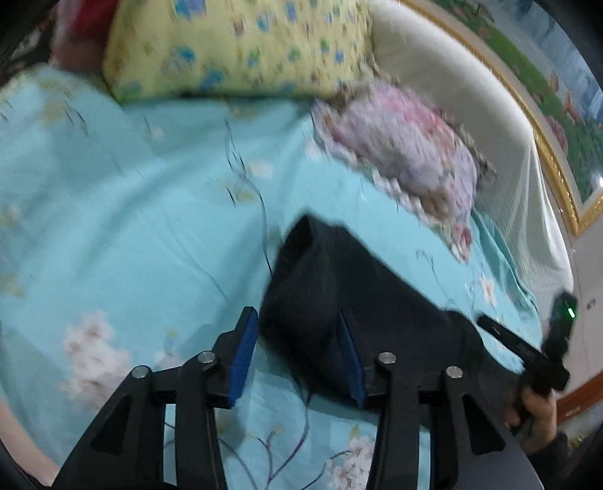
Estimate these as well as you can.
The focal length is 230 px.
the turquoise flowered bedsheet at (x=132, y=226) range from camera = 4.9 inches
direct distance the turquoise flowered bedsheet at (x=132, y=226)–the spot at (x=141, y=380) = 4.1 inches
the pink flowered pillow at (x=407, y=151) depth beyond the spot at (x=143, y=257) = 9.4 inches
